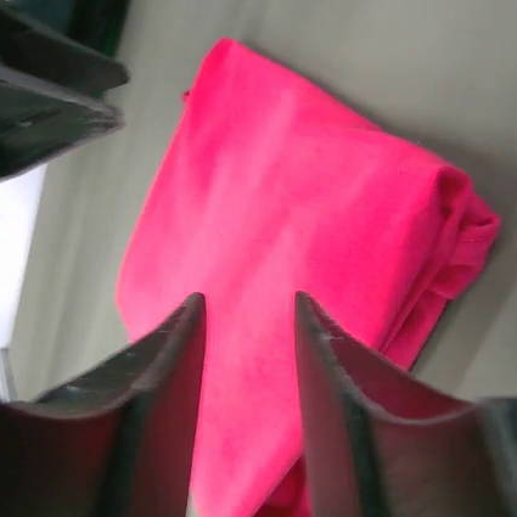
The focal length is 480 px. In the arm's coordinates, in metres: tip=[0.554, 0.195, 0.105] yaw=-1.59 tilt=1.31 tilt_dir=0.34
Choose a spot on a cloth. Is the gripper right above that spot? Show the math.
Cloth: pixel (281, 196)
Going straight down, the gripper lands at: (397, 317)
Offset right in the image ~ -0.040 m
Offset up in the image ~ 0.057 m
Image right, in the arm's axes = (cos(yaw), sin(yaw)) = (cos(-1.59), sin(-1.59)) = (-0.019, -1.000)
Image up, in the arm's axes = (-sin(yaw), cos(yaw)) = (1.000, -0.019)
Move = offset right * image right + offset up * image up = -0.040 * (-0.019, -1.000) + 0.057 * (1.000, -0.019) = (0.058, 0.039) m
Target = tip + move = (0.554, 0.195) + (0.058, 0.039) = (0.612, 0.234) m
Length of the move = sqrt(0.058**2 + 0.039**2) = 0.070 m
Lined up (within 0.02 m)? 0.070 >= 0.02, so no
